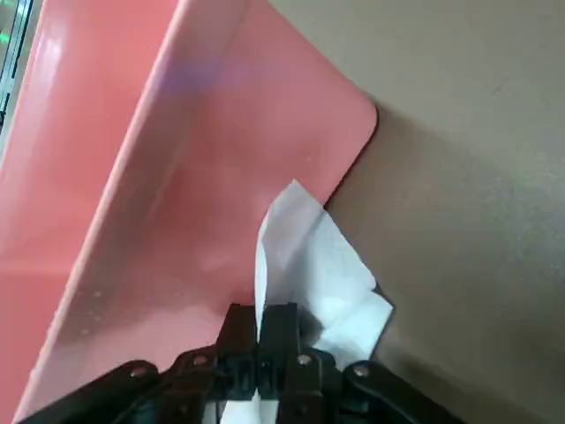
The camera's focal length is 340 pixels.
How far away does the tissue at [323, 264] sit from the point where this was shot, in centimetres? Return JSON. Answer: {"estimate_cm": 16.1}
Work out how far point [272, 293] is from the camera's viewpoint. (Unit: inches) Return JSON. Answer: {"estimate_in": 5.9}
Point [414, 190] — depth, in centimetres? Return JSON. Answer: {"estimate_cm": 13.9}
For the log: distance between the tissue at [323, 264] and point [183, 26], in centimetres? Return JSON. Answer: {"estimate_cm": 11.4}
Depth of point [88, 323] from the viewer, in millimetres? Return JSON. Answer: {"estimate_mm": 119}
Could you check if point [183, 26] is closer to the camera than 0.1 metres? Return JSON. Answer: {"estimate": true}
